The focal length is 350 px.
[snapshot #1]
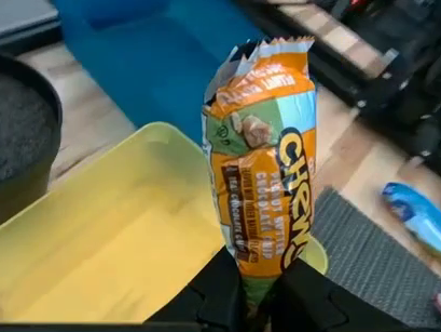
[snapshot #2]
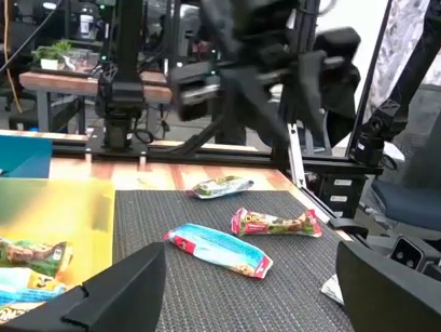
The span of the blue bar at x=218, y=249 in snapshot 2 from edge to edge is 4.0 centimeters.
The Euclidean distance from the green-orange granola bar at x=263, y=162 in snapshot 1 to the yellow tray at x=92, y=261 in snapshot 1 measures 24.8 centimeters.
